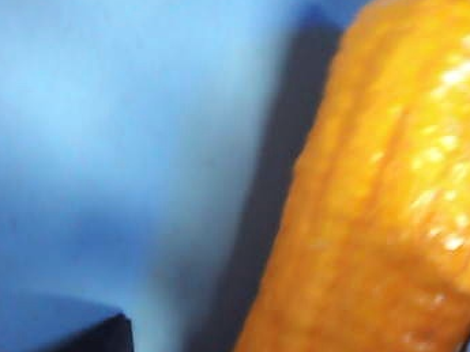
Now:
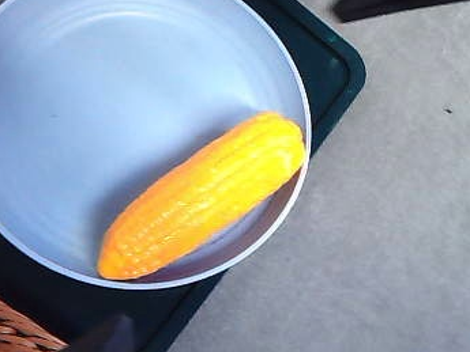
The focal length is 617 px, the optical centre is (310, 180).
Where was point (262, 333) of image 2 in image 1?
hidden
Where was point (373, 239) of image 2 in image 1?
hidden
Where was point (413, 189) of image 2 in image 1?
hidden
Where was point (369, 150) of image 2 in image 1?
out of view
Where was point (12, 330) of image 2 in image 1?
out of view
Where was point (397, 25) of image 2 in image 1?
out of view
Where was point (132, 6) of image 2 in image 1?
out of view
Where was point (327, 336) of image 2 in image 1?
hidden
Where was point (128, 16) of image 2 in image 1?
out of view
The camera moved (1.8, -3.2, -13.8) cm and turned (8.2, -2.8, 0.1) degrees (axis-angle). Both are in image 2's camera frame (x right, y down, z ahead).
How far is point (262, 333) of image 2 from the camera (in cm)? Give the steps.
Same point in image 1: hidden, so can't triangulate
Depth ≈ 38.1 cm
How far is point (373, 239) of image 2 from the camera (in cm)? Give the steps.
Same point in image 1: hidden, so can't triangulate
Depth ≈ 42.1 cm
